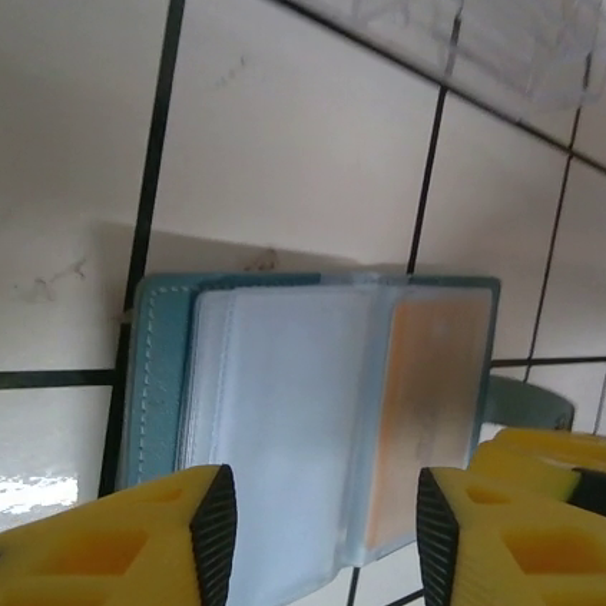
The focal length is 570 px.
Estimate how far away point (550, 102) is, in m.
0.241
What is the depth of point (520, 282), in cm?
25.1
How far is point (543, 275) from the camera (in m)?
0.264
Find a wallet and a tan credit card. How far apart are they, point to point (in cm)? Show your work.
Wallet: at (328, 386), depth ≈ 16.1 cm
Tan credit card: at (440, 333), depth ≈ 19.9 cm
Offset in the image plane ≈ 4.2 cm
Depth offset = 19.9 − 16.1 = 3.8 cm
Straight-line distance = √(offset in the image plane² + depth offset²) = √(4.2² + 3.8²) = 5.7 cm
